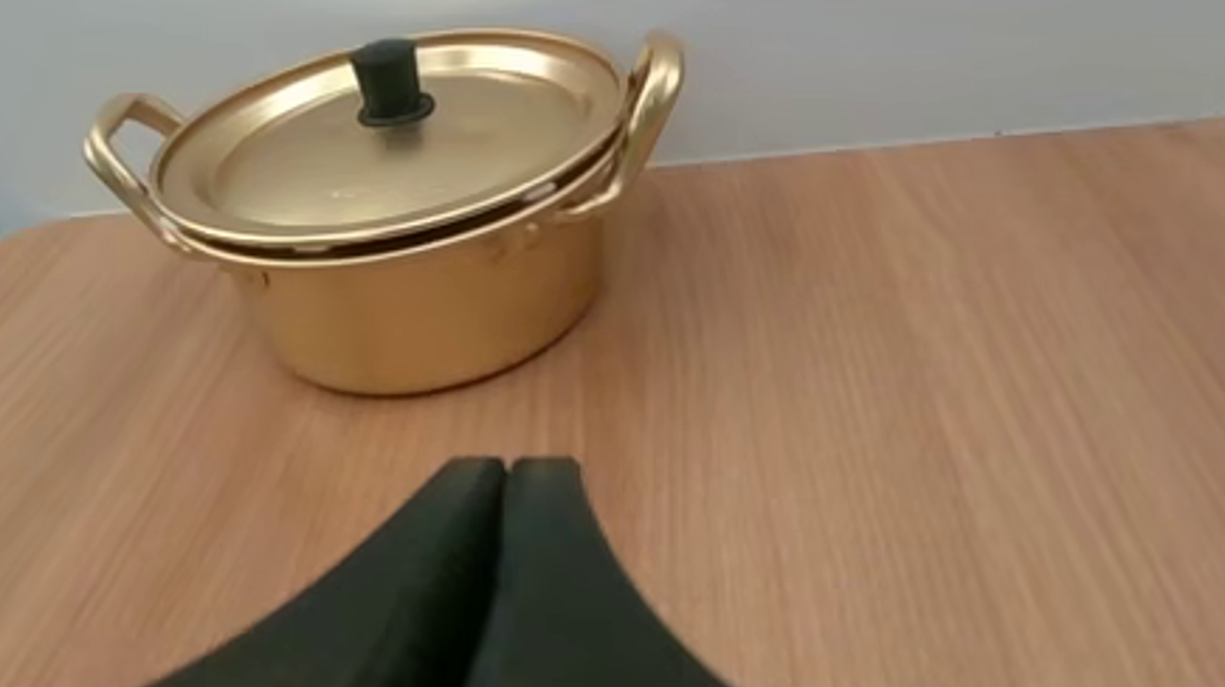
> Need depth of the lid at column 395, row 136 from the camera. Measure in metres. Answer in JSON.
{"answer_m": 0.364}
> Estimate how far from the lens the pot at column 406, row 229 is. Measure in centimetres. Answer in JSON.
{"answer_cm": 32.0}
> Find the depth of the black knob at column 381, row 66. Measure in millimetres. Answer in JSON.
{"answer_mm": 359}
